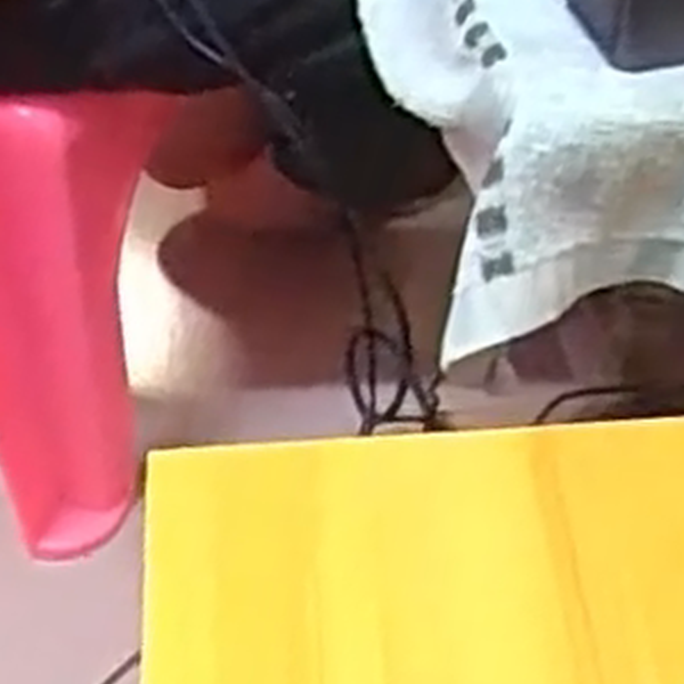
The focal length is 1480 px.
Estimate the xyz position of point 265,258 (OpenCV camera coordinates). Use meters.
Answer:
(-0.058, -0.063, 1.122)

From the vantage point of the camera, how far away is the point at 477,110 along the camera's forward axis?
0.52 meters

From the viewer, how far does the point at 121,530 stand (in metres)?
0.92

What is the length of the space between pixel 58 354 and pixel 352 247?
0.25 meters

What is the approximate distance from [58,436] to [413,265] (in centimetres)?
28.6

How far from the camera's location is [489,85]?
51.2 centimetres

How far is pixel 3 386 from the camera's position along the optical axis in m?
0.98

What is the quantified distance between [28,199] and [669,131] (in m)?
0.45

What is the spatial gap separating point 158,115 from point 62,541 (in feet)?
1.05

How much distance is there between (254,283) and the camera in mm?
1140

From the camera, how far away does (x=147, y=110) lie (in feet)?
2.57

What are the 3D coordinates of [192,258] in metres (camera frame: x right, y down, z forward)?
(-0.114, -0.064, 1.141)

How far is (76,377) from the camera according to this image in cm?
96.4

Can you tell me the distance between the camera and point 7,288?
0.90 meters

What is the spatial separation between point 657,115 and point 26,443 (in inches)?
24.94

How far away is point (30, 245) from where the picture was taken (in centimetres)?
86.9

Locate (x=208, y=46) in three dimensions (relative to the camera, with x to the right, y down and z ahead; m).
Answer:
(-0.068, -0.151, 0.755)

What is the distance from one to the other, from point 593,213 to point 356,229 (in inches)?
23.42
